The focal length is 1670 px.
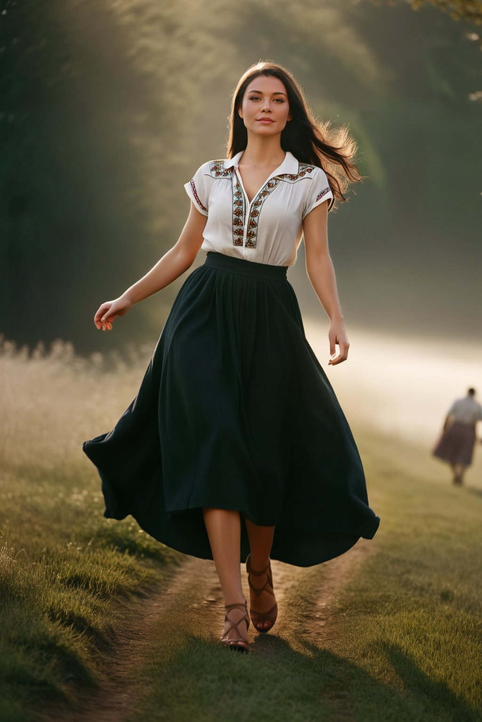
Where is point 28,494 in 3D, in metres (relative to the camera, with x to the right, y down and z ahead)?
(-1.41, 0.88, 11.04)

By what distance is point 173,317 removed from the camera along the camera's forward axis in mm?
6262

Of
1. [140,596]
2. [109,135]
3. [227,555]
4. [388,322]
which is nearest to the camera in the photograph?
[227,555]

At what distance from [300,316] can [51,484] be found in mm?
5623

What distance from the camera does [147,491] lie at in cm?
667

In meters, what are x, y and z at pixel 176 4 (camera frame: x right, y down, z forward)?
(-0.60, -3.36, 15.71)

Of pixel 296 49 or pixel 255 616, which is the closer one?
pixel 255 616

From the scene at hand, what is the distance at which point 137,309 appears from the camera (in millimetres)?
23547

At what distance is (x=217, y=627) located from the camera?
6.69 metres

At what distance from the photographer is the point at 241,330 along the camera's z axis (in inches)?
242

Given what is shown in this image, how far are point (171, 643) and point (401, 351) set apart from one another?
29872mm

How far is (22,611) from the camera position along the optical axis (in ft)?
18.6

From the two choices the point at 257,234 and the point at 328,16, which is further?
the point at 328,16

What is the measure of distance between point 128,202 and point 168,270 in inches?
617

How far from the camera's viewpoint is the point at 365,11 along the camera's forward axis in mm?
28359

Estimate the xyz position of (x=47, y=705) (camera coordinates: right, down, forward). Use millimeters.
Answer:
(-551, 984, 4766)

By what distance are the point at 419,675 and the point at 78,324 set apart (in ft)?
50.5

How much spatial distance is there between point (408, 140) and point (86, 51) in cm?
2856

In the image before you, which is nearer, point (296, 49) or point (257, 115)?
point (257, 115)

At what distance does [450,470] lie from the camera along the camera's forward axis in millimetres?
27422

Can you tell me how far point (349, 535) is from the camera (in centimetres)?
642

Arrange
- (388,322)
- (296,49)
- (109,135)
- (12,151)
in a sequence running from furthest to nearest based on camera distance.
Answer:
(388,322), (296,49), (109,135), (12,151)

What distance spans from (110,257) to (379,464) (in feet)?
14.7
